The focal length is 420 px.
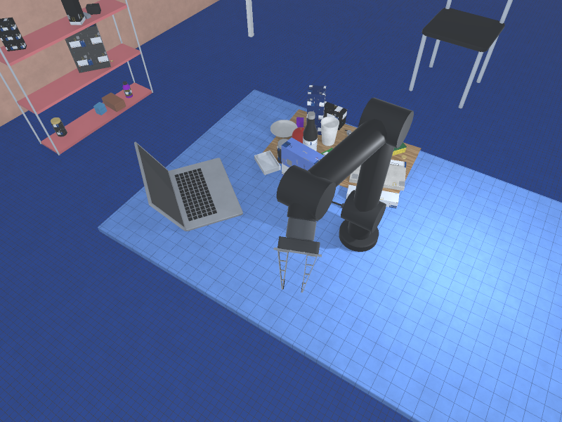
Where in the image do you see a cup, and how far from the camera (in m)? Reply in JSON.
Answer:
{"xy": [329, 130], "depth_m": 1.798}

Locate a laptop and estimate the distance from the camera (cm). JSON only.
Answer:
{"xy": [189, 191], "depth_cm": 169.9}

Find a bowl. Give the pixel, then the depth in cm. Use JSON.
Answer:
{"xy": [283, 128], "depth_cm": 195.4}

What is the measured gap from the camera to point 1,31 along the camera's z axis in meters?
2.26

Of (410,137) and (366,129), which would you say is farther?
(410,137)

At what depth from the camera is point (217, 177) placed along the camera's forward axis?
1747 mm

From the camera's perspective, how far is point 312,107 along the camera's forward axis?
1.82 metres

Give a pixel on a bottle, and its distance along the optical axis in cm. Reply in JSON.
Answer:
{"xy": [310, 132], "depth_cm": 169.9}

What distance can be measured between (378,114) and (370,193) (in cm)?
27.8

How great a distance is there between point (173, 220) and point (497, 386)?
45.19 inches

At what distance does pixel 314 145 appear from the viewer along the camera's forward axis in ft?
5.74

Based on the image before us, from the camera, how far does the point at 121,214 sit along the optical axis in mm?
1644

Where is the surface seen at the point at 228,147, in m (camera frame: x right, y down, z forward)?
(-0.233, -0.283, 1.883)

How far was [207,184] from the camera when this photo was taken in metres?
1.72

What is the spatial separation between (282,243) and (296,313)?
0.37 metres

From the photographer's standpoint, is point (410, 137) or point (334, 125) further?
point (410, 137)

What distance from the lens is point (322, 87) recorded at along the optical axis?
1796 mm

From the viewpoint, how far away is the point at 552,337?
1.30 meters

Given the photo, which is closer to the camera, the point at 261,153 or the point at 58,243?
the point at 261,153

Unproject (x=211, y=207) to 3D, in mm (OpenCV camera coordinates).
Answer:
(-269, -15, 1645)

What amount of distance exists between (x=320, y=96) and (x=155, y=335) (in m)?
1.30
